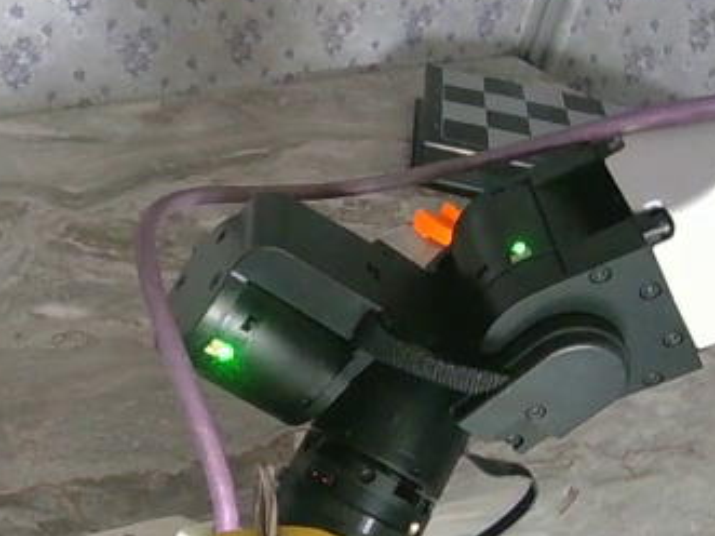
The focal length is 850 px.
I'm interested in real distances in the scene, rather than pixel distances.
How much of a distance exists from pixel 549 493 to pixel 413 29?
2.078ft

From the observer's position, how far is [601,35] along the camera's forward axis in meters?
1.057

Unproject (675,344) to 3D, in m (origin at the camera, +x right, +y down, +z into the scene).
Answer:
(0.100, 0.024, 0.283)

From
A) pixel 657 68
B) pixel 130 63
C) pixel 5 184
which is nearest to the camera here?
pixel 5 184

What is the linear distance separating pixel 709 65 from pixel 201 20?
0.552 metres

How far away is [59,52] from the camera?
2.397 ft

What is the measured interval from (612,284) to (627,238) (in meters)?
0.014

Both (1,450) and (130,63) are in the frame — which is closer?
(1,450)

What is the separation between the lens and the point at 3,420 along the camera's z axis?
0.441 meters

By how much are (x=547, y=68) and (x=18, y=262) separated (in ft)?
2.555

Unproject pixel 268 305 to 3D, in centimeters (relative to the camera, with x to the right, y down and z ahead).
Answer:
(-3.0, 1.3, 28.2)

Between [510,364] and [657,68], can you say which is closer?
[510,364]

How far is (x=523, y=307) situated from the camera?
27.1cm

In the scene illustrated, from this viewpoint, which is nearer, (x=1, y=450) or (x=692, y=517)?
(x=1, y=450)

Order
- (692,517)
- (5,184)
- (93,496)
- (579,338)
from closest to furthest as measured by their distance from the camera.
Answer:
1. (579,338)
2. (93,496)
3. (692,517)
4. (5,184)

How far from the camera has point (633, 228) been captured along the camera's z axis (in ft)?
0.877

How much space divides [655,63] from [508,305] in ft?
2.723

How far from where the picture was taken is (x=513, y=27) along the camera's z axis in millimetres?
1085

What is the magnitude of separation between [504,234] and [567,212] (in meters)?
0.021

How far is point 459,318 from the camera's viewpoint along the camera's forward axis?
303 millimetres

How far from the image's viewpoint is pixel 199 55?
32.43 inches

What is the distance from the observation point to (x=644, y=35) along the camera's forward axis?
1.015 m

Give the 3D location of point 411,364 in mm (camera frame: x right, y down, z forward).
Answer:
(17, 31, 282)
